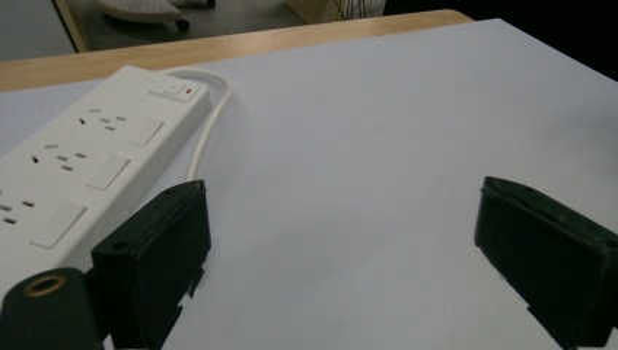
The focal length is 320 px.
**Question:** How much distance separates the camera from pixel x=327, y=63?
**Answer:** The camera is 0.399 m from pixel x=327, y=63.

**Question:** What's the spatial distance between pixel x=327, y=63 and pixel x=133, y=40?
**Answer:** Around 1.551 m, point to point.

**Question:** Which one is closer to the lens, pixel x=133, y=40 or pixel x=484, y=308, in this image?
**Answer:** Pixel x=484, y=308, by the look of it.

